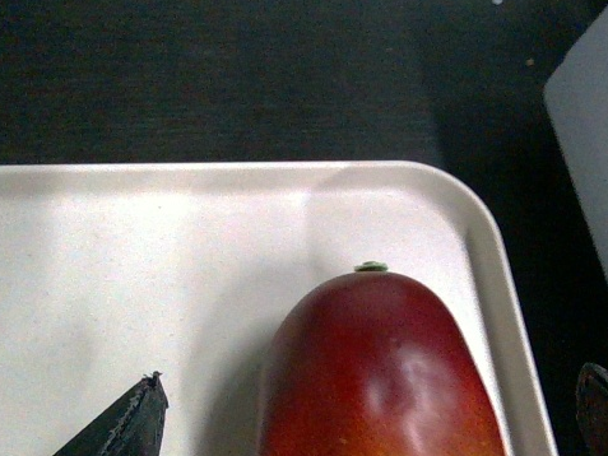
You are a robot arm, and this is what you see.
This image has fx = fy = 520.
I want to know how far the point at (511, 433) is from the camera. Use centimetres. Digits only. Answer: 16.0
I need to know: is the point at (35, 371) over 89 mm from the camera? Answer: Yes.
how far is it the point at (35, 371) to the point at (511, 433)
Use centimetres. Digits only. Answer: 15.4
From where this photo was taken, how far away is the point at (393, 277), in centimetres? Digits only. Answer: 13.8
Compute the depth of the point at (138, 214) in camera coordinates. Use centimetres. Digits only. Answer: 18.6
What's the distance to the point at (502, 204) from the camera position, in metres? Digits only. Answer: 0.207
